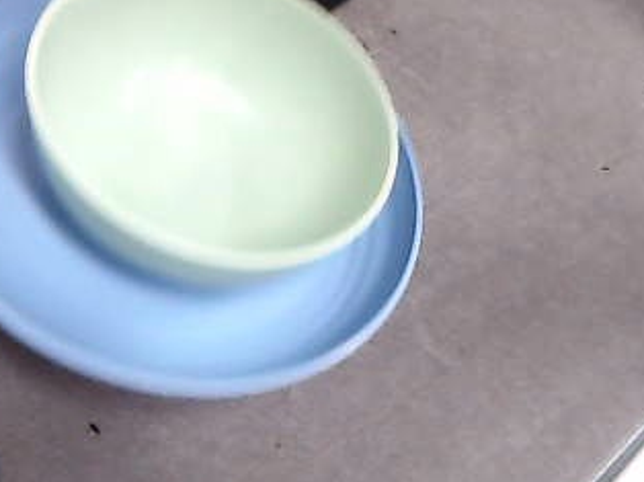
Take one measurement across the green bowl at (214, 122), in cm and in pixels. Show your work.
Real size ≈ 14.9 cm
Opposite edges: (31, 117), (394, 117)
Apparent size = 394 - 31 = 363 px
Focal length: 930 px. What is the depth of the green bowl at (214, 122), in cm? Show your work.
Distance from the camera = focal length * real size / apparent size = 930 * 14.9 / 363 = 38.2 cm
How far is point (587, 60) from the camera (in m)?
0.585
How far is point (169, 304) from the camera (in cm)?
37.9
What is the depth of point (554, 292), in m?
0.468
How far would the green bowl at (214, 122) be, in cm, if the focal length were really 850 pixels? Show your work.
Distance from the camera = focal length * real size / apparent size = 850 * 14.9 / 363 = 34.9 cm
